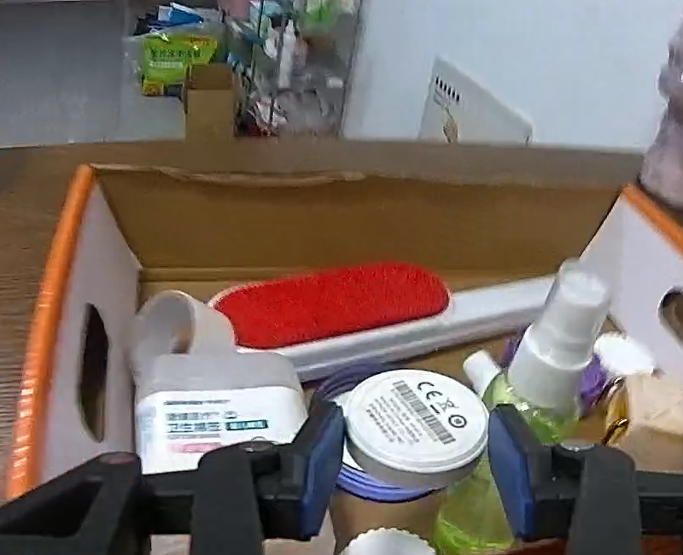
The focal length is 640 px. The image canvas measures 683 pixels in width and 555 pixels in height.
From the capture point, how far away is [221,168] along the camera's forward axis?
0.483 meters

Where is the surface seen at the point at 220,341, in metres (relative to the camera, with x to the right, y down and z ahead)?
(-0.051, 0.027, 0.264)

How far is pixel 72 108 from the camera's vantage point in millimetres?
2469

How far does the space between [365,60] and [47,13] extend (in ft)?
9.379

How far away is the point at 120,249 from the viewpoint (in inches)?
12.65

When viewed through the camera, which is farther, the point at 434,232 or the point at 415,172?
the point at 415,172

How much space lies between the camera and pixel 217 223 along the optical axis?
0.342m

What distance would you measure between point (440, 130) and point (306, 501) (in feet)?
4.810

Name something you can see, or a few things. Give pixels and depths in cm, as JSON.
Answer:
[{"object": "printed label", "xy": [414, 414], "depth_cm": 14.4}, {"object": "red lint brush", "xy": [337, 303], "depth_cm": 31.1}, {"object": "green spray bottle", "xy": [551, 367], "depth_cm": 17.5}, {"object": "white bottle", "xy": [218, 410], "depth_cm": 22.5}, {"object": "orange cardboard box", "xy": [55, 290], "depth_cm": 22.5}]

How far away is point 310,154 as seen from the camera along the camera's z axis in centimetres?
52.3

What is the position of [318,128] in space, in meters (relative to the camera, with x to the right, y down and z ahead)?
(-0.083, -0.509, 2.153)

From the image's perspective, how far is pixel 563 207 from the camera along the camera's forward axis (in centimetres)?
38.5

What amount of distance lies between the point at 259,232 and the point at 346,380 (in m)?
0.101

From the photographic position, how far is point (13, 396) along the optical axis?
0.885ft

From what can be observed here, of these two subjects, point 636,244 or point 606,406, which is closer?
point 606,406

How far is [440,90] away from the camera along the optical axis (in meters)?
1.473

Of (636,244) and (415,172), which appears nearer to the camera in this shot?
(636,244)

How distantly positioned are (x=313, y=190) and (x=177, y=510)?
10.27 inches
